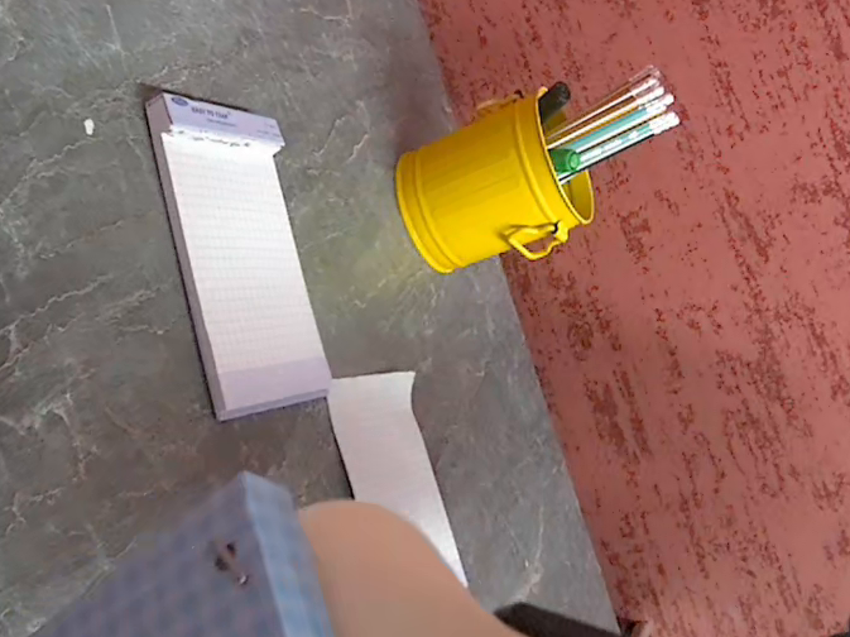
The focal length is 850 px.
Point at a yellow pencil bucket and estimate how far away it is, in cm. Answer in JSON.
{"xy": [489, 201], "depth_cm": 59.0}
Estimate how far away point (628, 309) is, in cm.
77.4
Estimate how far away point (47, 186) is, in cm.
35.1
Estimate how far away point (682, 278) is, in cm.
75.0
